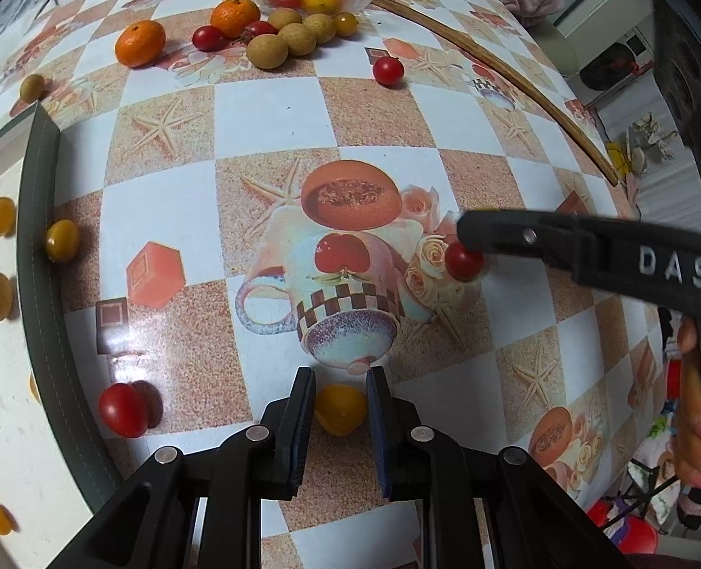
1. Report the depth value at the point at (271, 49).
about 139 mm
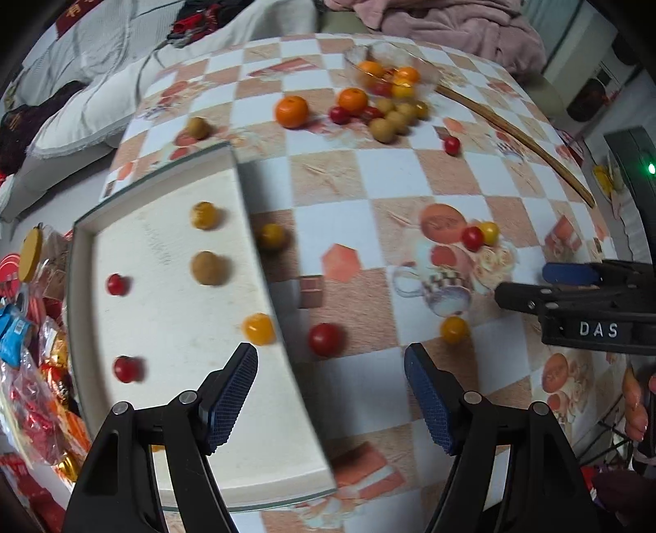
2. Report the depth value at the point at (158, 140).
about 237 mm
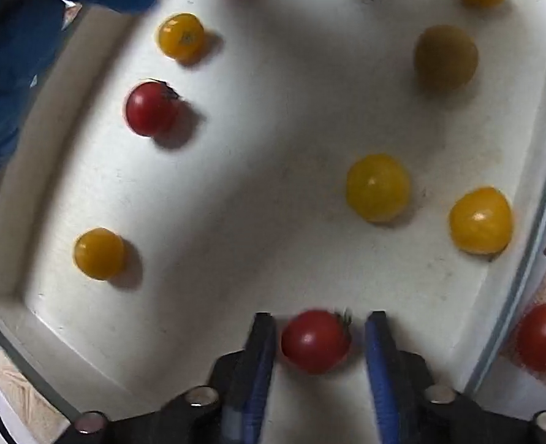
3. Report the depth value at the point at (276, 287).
about 134 mm
